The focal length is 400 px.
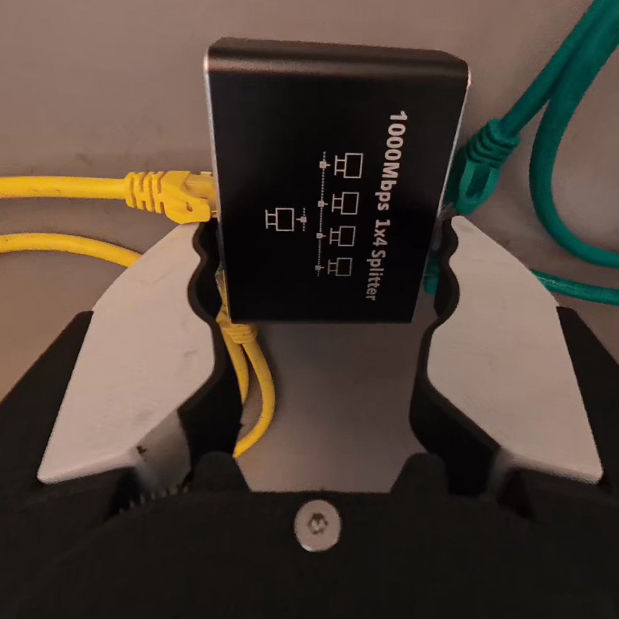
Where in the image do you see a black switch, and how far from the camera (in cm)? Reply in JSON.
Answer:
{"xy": [333, 175], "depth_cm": 10.5}

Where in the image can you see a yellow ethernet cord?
(167, 195)

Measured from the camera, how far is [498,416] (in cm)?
6.9

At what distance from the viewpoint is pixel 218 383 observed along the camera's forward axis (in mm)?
76

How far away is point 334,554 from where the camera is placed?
0.174 feet

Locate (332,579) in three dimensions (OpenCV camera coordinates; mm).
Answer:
(3, 30, 51)

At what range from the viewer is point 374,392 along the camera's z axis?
21.0cm

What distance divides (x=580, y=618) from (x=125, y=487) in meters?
0.06

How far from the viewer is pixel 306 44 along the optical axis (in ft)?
0.30

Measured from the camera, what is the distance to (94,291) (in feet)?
0.53

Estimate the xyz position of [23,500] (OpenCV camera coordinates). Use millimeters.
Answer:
(-39, 25, 63)

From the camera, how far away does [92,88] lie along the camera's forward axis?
11.1cm

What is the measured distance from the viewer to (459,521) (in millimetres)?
54

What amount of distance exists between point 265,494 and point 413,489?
0.067 ft

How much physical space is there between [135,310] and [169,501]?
0.05m

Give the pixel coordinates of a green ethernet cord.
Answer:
(481,164)
